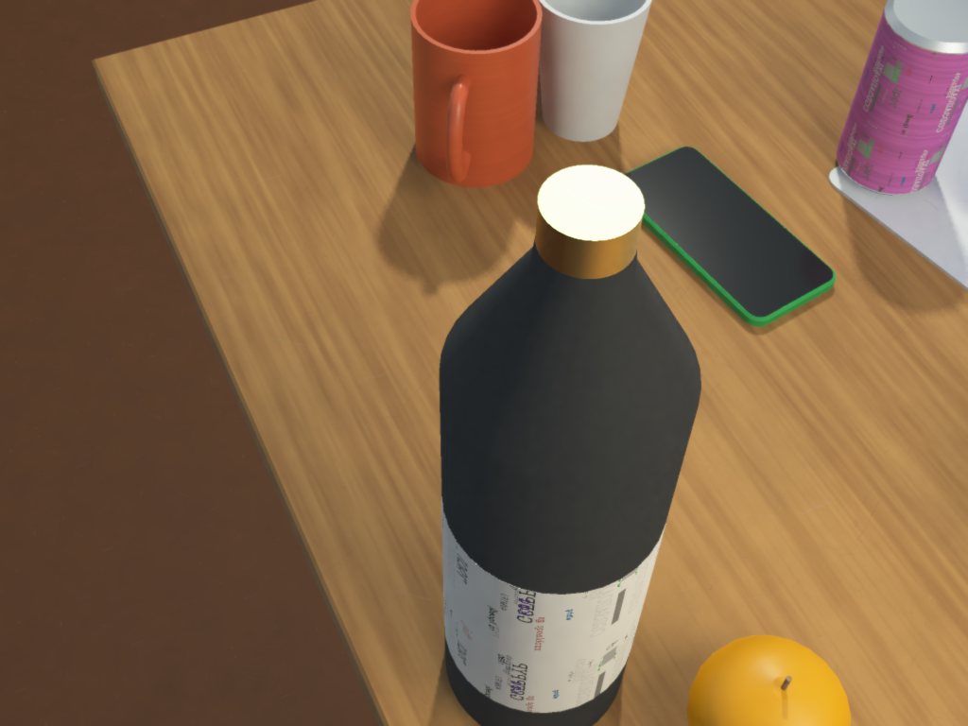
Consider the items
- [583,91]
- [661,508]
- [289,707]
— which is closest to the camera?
[661,508]

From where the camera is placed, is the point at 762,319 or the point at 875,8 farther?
the point at 875,8

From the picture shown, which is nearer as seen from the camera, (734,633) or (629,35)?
(734,633)

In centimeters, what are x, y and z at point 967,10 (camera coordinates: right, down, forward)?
(28.9, -21.0, 69.9)

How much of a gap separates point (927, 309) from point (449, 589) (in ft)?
1.285

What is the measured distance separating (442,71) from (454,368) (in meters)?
0.373

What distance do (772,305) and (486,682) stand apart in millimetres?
315

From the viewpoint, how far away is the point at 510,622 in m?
0.453

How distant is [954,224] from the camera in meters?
0.761

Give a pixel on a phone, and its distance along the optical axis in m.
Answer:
[728,237], 0.742 m

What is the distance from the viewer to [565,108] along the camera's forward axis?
784 millimetres

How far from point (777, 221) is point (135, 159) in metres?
0.428

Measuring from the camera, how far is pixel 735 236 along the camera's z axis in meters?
0.743

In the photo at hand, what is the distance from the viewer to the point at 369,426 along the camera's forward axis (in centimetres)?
65.9

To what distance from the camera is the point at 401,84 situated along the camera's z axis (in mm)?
841

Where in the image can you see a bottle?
[559,460]

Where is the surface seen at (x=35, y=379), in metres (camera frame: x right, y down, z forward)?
(-0.704, 0.026, 1.838)

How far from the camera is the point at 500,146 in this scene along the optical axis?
754 mm

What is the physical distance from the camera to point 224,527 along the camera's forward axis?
168.4 cm
